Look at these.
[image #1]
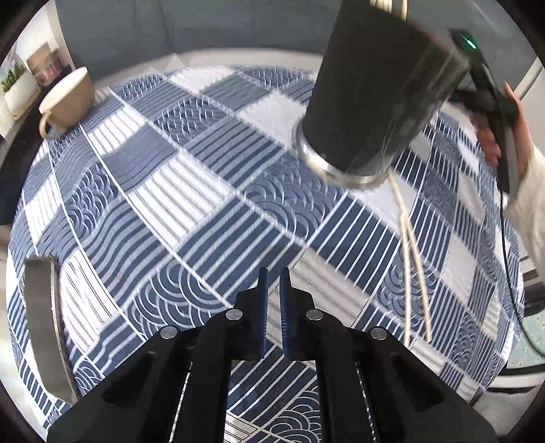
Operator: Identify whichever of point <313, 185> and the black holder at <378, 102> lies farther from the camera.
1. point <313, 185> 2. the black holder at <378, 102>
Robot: 1.
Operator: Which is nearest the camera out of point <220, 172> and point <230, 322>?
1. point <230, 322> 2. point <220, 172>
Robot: 1.
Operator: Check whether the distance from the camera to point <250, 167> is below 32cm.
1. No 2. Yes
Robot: 2.
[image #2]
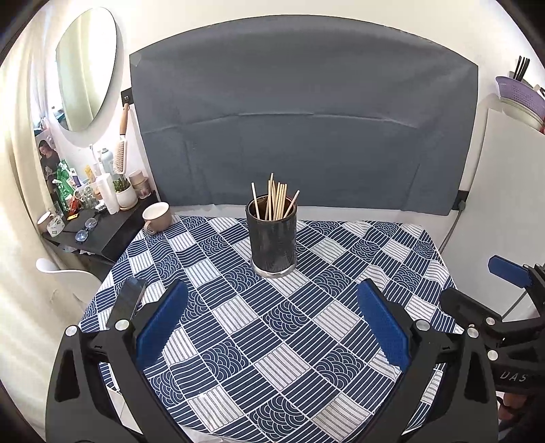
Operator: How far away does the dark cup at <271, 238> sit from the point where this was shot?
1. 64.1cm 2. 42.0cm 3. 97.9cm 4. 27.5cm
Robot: 2.
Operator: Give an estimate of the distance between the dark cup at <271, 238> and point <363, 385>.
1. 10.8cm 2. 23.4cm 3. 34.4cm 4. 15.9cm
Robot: 3.
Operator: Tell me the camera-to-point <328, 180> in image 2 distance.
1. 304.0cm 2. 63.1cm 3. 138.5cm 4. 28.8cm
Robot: 2.
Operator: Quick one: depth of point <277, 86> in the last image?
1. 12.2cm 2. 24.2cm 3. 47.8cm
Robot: 3.
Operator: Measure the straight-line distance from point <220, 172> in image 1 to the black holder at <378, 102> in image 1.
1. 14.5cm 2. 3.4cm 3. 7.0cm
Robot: 1.
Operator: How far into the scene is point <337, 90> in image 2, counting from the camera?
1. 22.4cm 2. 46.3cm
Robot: 2.
